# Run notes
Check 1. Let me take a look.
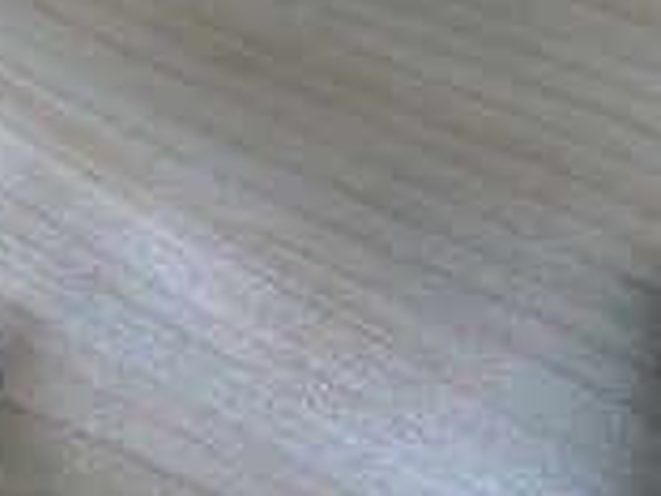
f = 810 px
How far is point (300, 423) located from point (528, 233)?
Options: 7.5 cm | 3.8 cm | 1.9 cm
3.8 cm
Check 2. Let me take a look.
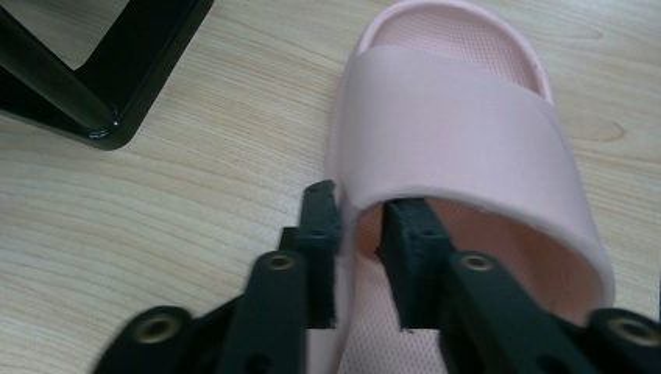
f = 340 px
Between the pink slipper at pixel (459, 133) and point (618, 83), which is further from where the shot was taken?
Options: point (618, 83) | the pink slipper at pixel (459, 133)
point (618, 83)
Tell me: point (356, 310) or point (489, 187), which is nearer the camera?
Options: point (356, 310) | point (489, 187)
point (489, 187)
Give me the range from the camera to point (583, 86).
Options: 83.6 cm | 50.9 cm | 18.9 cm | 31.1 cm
18.9 cm
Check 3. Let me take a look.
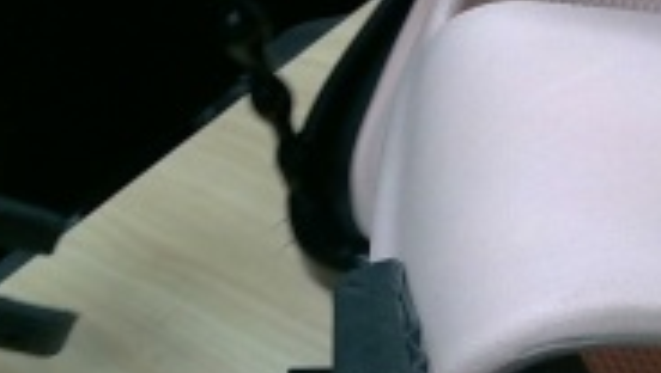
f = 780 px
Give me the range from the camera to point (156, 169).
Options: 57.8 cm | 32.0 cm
57.8 cm
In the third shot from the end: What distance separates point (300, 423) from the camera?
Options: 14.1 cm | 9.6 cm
9.6 cm
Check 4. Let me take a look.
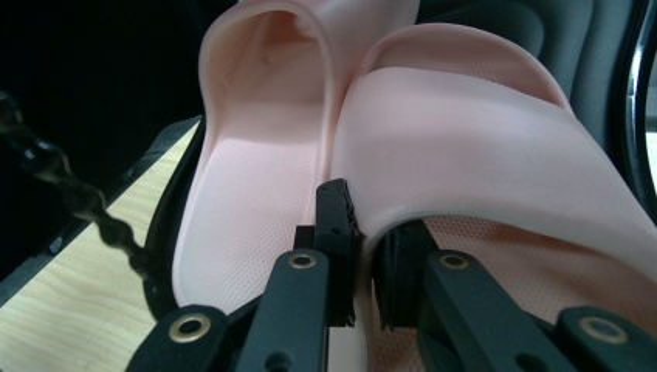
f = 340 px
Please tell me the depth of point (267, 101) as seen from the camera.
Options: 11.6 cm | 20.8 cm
20.8 cm
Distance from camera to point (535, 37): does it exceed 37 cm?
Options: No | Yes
No
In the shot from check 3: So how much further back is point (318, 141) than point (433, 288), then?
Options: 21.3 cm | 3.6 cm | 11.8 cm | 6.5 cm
21.3 cm
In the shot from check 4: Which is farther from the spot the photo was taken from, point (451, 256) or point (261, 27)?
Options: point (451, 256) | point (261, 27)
point (261, 27)
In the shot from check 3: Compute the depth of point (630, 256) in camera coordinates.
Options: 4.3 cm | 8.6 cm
8.6 cm
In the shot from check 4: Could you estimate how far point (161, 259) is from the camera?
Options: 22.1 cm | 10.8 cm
22.1 cm
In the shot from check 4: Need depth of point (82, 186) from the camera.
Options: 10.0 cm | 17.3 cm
17.3 cm
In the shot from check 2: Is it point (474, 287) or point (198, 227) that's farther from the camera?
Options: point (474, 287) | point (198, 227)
point (198, 227)
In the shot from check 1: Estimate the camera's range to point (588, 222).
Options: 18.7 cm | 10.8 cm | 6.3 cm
10.8 cm
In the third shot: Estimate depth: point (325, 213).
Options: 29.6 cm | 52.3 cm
29.6 cm
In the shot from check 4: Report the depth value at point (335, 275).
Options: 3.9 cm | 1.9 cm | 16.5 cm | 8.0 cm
8.0 cm
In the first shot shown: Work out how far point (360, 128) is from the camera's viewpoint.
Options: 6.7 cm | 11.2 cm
11.2 cm
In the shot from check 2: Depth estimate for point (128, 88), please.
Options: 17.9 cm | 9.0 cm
17.9 cm
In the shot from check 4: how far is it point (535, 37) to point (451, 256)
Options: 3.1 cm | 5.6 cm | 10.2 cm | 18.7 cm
18.7 cm
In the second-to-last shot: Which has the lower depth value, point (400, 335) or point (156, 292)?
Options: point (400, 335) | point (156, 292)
point (400, 335)
